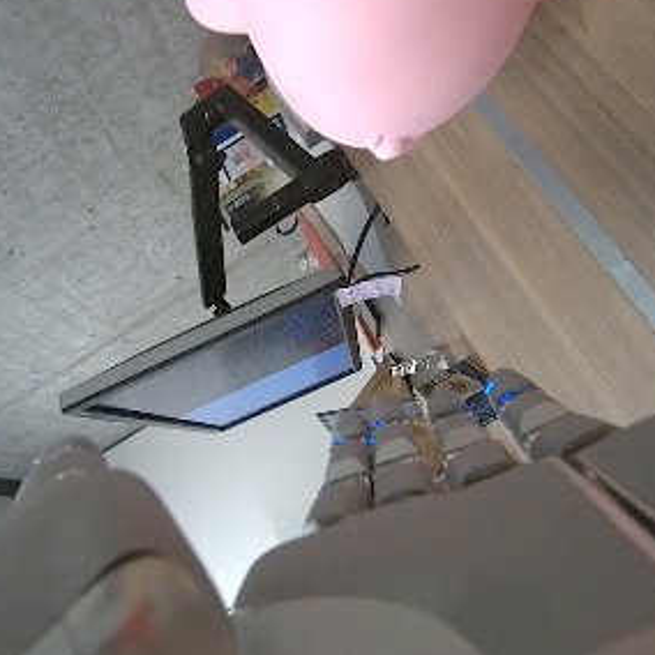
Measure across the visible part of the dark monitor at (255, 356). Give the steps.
Real size ≈ 35.6 cm
Opposite edges: (119, 418), (350, 314)
Size in pixels = √((350 − 119)² + (418 − 314)²) = 253 px
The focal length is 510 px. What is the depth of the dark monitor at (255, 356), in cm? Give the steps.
Distance from the camera = focal length × real size ÷ size in pixels = 510 × 35.6 ÷ 253 = 71.8 cm
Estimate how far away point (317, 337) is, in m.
0.76
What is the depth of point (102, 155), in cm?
114.9
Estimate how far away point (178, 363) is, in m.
0.61
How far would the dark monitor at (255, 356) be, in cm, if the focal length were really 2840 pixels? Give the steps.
Distance from the camera = focal length × real size ÷ size in pixels = 2840 × 35.6 ÷ 253 = 399.6 cm
